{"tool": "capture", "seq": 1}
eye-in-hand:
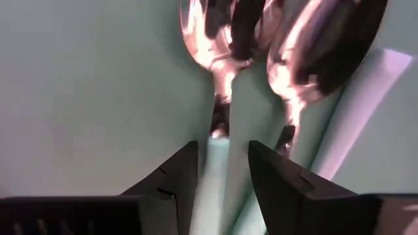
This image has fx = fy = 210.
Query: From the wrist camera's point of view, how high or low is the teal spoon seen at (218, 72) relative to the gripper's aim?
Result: 4.1cm up
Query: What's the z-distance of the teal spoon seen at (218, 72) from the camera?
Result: 9.5cm
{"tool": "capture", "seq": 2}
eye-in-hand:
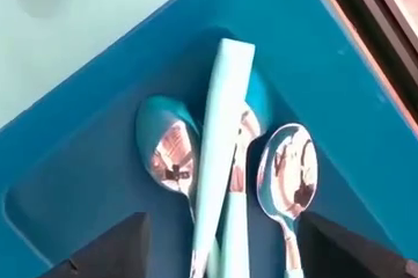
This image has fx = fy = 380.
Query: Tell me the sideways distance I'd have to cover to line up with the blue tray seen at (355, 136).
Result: 7.7cm right
